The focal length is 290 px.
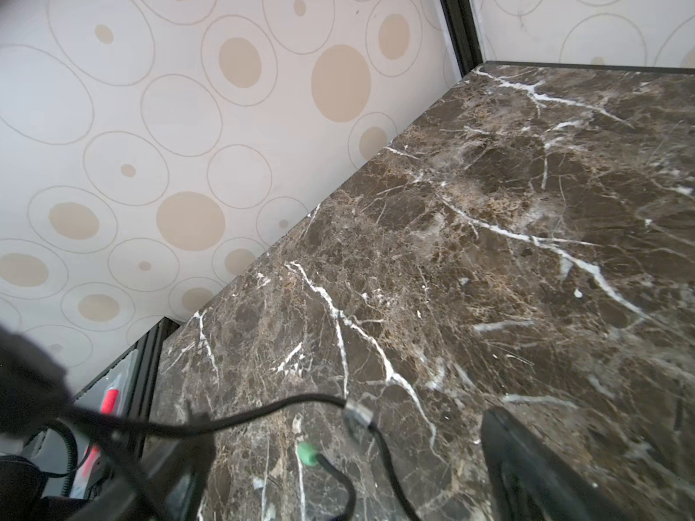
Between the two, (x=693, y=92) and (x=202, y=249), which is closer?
(x=693, y=92)

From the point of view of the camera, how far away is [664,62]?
301 mm

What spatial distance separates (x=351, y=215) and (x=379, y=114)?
0.717 feet

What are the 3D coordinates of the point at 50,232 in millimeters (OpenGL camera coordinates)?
(-448, 40, -444)

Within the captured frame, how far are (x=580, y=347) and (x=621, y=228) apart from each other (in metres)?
0.098

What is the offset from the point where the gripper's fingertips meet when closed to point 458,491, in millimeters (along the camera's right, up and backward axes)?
(71, -88, -92)

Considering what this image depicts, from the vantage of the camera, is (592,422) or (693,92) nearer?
(592,422)

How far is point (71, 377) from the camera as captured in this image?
57.5cm

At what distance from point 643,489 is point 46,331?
76.7cm

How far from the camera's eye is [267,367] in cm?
34.3

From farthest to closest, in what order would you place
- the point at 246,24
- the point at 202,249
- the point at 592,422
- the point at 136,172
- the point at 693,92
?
the point at 202,249 > the point at 136,172 > the point at 246,24 > the point at 693,92 > the point at 592,422

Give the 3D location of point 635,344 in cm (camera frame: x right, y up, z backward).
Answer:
(17.7, -4.9, -17.9)

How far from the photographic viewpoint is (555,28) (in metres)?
0.375

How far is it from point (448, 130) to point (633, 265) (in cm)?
28.3

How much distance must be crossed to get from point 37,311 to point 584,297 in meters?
0.745

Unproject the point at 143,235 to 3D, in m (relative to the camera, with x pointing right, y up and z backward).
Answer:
(-0.340, 0.040, -0.491)

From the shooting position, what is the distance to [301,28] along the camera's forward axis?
0.427 m

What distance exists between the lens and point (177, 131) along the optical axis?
43.6 cm

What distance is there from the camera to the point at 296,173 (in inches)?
20.87

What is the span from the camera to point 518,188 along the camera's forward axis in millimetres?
291

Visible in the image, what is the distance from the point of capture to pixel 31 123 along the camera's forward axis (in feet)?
1.237

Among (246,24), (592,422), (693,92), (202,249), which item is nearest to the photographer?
(592,422)

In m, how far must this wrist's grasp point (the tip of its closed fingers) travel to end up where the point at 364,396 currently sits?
0.175

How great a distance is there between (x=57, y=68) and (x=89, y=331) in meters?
0.407

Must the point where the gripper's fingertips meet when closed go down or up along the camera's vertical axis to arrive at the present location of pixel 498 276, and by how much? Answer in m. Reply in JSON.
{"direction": "up", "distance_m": 0.036}

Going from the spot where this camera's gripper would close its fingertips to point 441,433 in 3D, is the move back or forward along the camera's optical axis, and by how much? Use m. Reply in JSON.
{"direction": "forward", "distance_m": 0.115}

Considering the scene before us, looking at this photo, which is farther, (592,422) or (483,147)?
(483,147)
